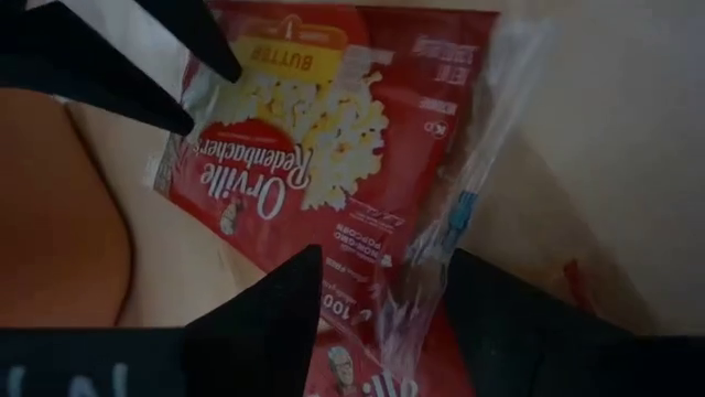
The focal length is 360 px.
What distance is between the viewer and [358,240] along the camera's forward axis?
13.3 cm

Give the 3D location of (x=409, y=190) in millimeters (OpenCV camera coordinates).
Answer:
(19, -4, 124)

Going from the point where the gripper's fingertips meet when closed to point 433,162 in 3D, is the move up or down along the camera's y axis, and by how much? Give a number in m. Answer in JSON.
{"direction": "up", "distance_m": 0.032}

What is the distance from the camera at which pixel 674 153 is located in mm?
89

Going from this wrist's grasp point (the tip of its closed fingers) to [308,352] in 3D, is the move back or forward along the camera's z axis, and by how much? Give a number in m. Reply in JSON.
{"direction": "back", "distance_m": 0.020}

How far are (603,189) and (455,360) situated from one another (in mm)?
66

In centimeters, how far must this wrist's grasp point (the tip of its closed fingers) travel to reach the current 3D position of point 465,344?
3.2

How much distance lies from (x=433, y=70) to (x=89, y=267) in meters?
0.23

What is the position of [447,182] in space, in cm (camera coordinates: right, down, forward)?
(3.1, -0.6, 12.0)

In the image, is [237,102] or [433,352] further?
[237,102]

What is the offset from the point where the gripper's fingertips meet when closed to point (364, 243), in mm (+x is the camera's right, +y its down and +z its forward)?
(-7, -4, 22)

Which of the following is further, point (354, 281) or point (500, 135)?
point (354, 281)

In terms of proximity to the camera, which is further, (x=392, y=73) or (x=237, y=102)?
(x=237, y=102)

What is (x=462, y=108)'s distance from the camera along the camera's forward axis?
117mm

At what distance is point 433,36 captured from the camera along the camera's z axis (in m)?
0.12

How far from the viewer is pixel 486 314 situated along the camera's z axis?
3.08 inches

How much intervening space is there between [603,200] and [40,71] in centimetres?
20.4

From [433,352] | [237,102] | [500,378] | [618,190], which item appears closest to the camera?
[500,378]

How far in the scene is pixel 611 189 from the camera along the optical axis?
0.10 m

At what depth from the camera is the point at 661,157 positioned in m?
0.09

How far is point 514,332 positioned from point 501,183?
0.186 feet

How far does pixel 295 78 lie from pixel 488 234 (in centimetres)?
10.1

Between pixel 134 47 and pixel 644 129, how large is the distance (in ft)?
1.01

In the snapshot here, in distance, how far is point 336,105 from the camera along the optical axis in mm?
142

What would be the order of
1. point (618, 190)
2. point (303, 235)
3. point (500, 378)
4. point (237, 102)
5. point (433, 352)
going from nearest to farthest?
1. point (500, 378)
2. point (618, 190)
3. point (433, 352)
4. point (303, 235)
5. point (237, 102)

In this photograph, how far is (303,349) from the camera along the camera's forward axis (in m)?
0.08

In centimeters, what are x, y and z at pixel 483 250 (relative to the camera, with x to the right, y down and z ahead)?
(4.2, 1.6, 11.6)
